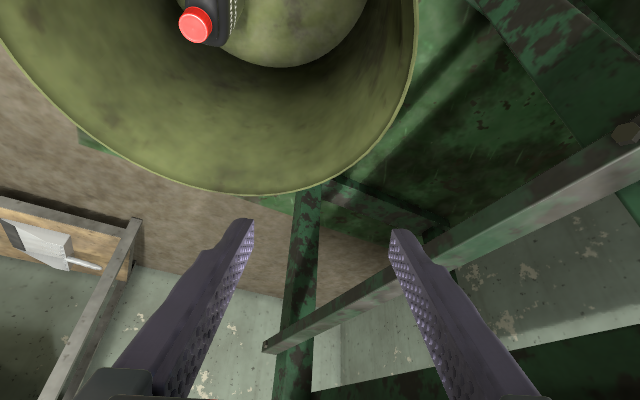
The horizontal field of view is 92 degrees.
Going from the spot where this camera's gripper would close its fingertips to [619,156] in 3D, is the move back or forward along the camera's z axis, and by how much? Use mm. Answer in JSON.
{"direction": "forward", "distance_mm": 24}

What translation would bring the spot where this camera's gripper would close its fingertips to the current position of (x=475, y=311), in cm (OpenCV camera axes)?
(5.0, 1.6, -6.6)

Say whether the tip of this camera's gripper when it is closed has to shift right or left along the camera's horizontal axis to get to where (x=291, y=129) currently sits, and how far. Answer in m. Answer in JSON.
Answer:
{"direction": "left", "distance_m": 0.051}

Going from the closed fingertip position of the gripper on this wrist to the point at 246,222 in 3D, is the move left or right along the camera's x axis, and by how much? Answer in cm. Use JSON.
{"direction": "left", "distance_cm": 3.9}

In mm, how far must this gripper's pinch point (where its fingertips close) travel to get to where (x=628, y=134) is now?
196

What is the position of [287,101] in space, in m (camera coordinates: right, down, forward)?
(-0.063, -0.190, 0.592)

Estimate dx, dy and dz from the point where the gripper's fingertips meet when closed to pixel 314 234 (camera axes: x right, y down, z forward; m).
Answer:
(-0.016, 0.070, 0.641)

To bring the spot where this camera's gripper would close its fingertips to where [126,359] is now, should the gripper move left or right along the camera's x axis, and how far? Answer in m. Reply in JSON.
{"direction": "left", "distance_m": 0.048}

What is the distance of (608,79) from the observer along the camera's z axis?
0.244 meters

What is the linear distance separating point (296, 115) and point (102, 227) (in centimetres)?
98.2

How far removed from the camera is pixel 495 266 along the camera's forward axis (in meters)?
1.122

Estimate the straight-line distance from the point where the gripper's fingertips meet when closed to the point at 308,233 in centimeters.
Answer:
63.8

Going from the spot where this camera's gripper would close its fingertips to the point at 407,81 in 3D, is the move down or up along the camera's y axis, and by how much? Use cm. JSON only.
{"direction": "up", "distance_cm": 13.9}

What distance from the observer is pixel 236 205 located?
111.6 cm

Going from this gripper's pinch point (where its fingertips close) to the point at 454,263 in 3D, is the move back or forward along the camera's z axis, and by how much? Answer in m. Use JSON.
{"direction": "forward", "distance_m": 0.138}

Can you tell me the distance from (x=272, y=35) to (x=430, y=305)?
2.185 ft

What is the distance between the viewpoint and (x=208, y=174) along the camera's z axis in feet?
1.519

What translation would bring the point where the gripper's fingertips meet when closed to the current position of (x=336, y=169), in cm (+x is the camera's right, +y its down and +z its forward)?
(2.1, -6.2, 25.5)

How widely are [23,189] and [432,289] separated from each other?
1475 mm

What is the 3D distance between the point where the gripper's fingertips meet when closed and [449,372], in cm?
9.0
